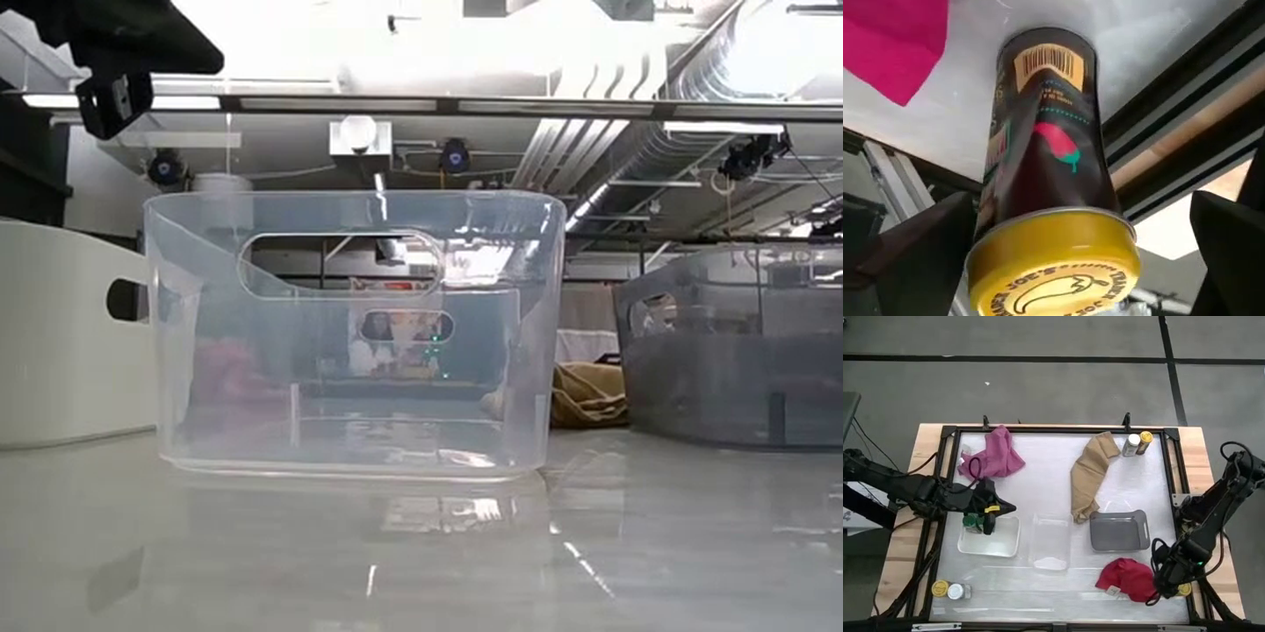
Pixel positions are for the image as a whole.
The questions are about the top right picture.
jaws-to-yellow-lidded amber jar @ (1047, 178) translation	left: 1.2 cm, up: 1.3 cm and back: 0.8 cm
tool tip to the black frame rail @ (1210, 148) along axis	9.4 cm
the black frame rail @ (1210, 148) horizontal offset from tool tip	right: 8.3 cm
